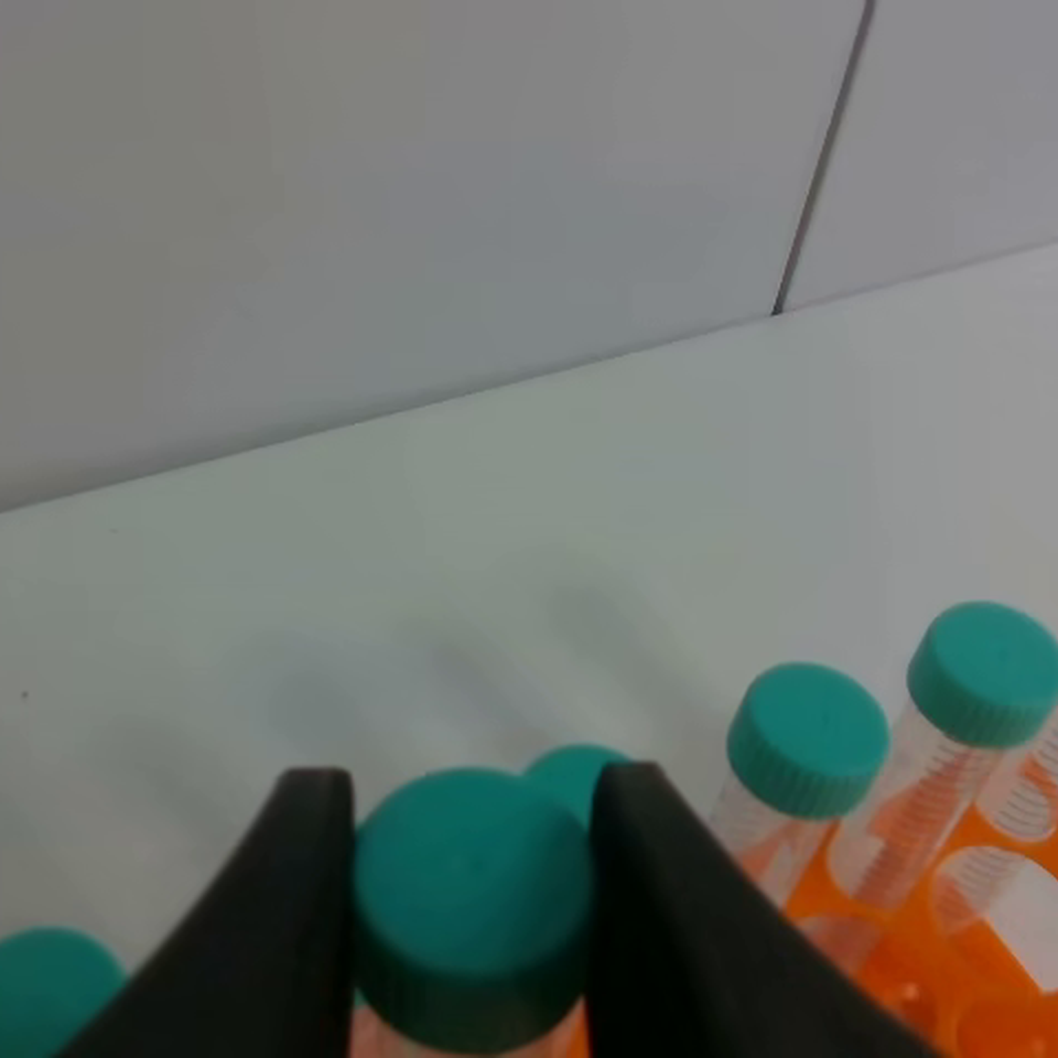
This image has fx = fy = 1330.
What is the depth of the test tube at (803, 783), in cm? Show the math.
True size ~ 2.0 cm
Endpoints: (731, 729), (845, 815)
Size in the image = sqrt((845 - 731)**2 + (815 - 729)**2) = 143 px
Depth = focal length * true size / size in the image = 1330 * 2.0 / 143 = 18.6 cm
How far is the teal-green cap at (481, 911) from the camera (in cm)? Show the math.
True size ~ 1.8 cm
Endpoints: (355, 911), (589, 911)
Size in the image = 589 - 355 = 234 px
Depth = focal length * true size / size in the image = 1330 * 1.8 / 234 = 10.2 cm
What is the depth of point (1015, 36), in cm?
43.4
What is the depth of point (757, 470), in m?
0.419
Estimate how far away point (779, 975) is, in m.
0.080
